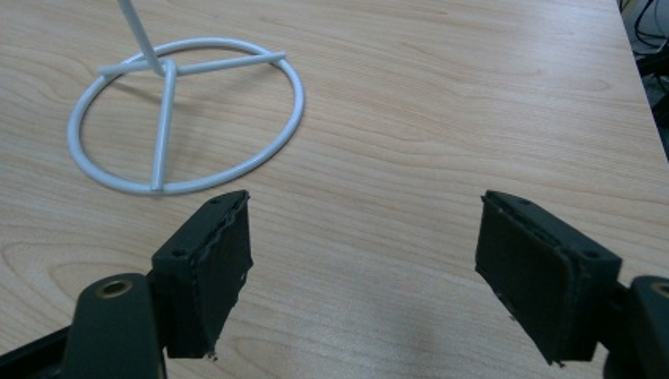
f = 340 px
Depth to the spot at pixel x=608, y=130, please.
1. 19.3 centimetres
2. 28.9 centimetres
1

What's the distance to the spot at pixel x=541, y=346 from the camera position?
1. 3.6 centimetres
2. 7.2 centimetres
2

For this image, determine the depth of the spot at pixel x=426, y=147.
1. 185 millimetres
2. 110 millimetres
1

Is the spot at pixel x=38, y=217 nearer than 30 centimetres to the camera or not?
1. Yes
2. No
1

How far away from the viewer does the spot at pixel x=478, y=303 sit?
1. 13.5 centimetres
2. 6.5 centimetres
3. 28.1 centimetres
1

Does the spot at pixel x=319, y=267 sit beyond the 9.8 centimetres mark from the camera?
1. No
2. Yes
2

